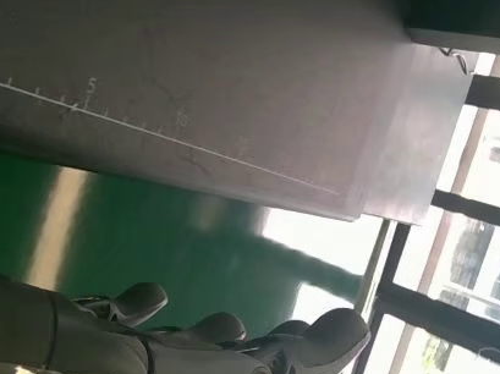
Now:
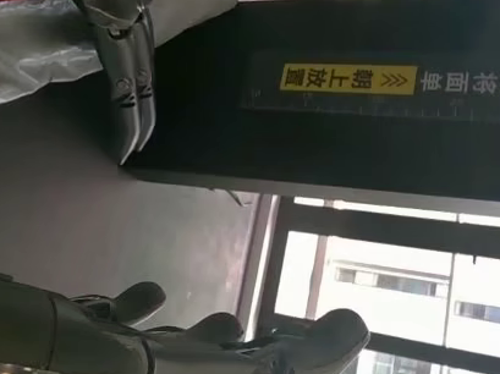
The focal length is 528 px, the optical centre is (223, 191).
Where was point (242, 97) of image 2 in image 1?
out of view
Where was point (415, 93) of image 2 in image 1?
out of view
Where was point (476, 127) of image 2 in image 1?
out of view
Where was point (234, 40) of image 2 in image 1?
out of view
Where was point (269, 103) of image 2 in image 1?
out of view
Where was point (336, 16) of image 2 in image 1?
out of view
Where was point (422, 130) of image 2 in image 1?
out of view
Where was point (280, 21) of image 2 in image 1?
out of view
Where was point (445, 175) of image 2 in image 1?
out of view
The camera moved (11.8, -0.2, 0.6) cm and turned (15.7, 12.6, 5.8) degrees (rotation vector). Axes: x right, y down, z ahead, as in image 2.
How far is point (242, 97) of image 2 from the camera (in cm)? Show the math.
Same point in image 1: out of view, so can't triangulate
Depth: about 40.6 cm
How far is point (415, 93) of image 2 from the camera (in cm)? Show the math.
Same point in image 1: out of view, so can't triangulate
Depth: about 35.7 cm
